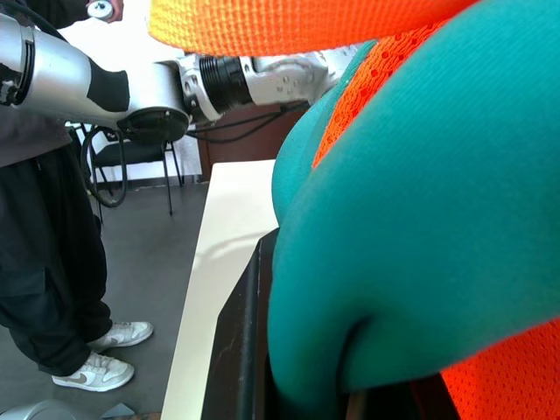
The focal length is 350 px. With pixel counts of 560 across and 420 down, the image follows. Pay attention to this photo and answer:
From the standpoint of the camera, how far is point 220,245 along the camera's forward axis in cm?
47.0

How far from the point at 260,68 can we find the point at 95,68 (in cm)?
14.2

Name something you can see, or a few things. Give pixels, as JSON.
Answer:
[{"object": "teal padded strap", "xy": [410, 219]}, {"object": "person", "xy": [47, 254]}]

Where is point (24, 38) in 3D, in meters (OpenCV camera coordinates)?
(-0.194, -0.132, 0.261)

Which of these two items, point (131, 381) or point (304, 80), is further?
point (131, 381)

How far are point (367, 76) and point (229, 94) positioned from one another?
270mm

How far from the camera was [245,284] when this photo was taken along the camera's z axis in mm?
70

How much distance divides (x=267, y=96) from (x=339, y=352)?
0.29 m

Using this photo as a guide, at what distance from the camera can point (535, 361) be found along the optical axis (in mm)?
89

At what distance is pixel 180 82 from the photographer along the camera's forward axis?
32.3cm

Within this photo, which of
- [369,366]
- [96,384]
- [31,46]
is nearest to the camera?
[369,366]

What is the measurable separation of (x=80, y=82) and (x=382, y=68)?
0.979 feet

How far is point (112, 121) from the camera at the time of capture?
309mm

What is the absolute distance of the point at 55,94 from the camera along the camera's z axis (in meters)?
0.28

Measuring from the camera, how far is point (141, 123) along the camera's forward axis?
315mm

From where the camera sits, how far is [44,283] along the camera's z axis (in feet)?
2.89

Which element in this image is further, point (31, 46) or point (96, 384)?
point (96, 384)

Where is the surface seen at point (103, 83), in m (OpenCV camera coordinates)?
(-0.149, -0.109, 0.295)
